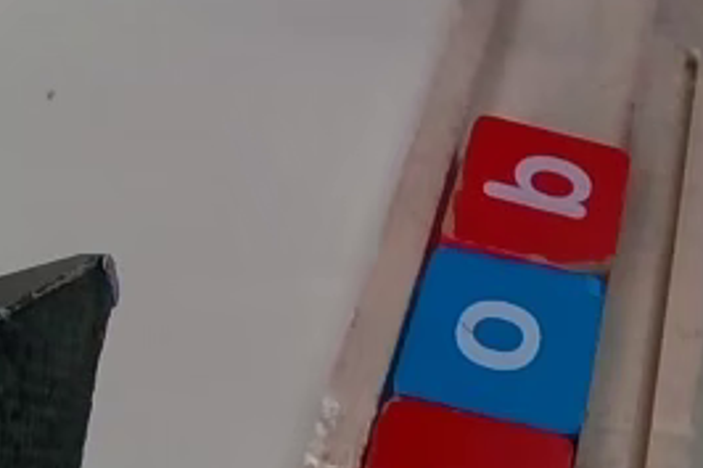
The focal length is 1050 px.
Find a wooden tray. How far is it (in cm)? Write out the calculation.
Position in the image: (688, 374)
Edge pixels: (366, 284), (702, 358)
Apparent size = √((702 − 366)² + (358 − 284)²) = 344 px
Real size ≈ 5.9 cm
Distance from the camera = focal length × real size / apparent size = 1050 × 5.9 / 344 = 18.0 cm
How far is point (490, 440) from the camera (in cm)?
16.4
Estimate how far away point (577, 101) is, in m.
0.213
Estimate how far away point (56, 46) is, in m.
0.219
